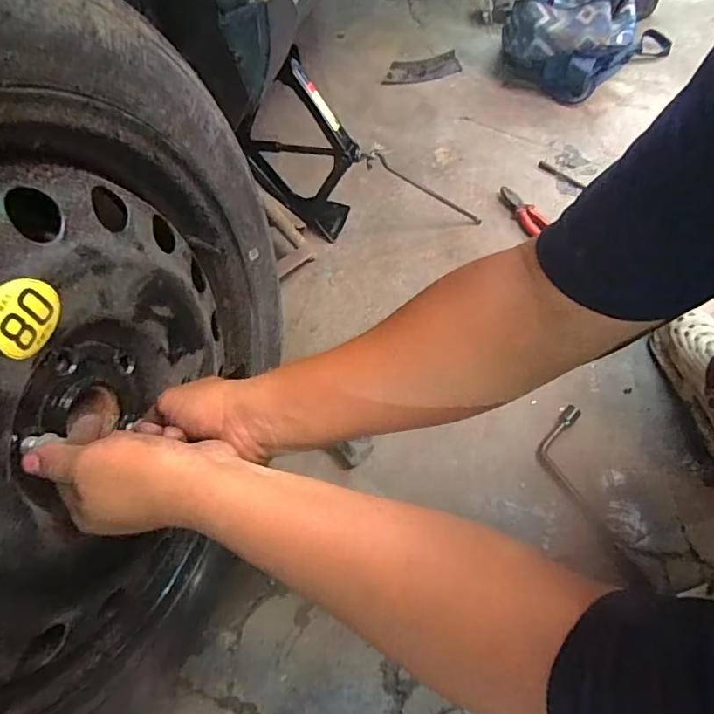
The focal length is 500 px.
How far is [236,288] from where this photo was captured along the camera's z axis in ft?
2.06

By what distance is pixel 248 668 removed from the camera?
0.67m

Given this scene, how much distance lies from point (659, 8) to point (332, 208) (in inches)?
48.61

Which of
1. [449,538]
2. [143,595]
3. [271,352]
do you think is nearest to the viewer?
[449,538]

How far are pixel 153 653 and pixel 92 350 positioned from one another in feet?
1.03

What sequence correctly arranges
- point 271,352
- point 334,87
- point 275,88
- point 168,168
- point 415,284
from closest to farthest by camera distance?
point 168,168 → point 271,352 → point 415,284 → point 275,88 → point 334,87

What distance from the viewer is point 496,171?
1095 mm

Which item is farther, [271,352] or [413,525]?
[271,352]

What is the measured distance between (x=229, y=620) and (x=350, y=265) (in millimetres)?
635

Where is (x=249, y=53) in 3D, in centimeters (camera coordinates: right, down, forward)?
(-11.1, -32.1, 52.6)

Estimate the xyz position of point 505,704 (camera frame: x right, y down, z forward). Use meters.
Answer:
(0.082, 0.187, 0.270)

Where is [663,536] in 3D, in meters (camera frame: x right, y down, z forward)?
(0.439, 0.254, 0.685)

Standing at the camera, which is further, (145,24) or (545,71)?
(545,71)

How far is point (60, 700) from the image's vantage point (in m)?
0.45

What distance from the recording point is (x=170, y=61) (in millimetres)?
438

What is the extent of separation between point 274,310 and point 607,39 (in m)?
1.09

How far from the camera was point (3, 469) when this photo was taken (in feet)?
1.16

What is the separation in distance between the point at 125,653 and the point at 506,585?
1.323 feet

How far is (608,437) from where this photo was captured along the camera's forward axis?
764 millimetres

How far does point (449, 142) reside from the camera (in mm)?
1172

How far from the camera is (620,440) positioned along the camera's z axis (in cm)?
76.1

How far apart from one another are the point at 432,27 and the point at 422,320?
4.848ft
